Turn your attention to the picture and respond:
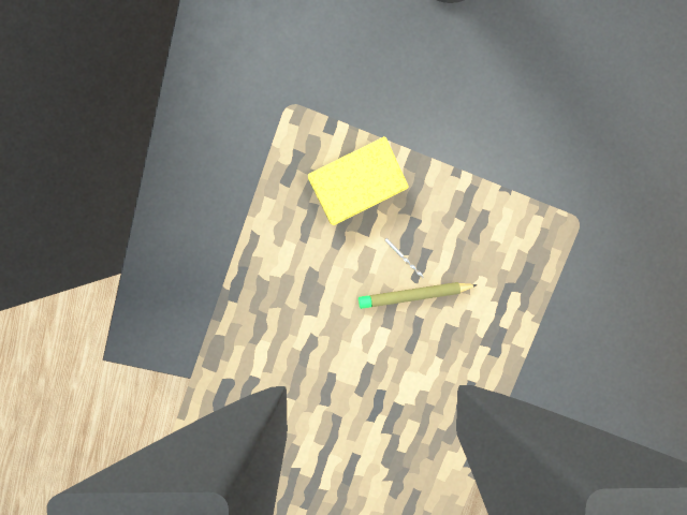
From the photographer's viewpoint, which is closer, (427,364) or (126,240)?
(427,364)

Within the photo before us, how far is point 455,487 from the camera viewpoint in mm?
492

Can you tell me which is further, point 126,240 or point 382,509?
point 126,240

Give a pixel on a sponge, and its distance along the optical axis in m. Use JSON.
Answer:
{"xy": [357, 180], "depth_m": 0.406}

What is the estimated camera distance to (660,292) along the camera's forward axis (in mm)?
488

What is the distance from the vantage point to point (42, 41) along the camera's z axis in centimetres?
47.8

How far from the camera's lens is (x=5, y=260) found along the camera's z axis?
0.508 m

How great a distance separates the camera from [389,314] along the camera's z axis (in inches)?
18.13

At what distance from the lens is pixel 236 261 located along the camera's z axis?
439 millimetres

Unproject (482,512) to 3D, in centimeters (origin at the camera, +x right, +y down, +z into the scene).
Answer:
(51.7, 94.8, 145.6)

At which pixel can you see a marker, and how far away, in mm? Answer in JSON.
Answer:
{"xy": [413, 294], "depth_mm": 446}

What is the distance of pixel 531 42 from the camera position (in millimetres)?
441

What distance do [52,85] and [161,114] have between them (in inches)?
8.70

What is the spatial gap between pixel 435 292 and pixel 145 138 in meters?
0.688

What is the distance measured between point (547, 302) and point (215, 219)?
1.325ft

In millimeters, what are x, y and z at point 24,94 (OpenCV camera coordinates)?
(-384, -195, 471)

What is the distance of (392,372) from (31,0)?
0.599 m

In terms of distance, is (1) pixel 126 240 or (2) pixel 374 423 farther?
(1) pixel 126 240

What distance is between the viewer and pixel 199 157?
1.397 ft
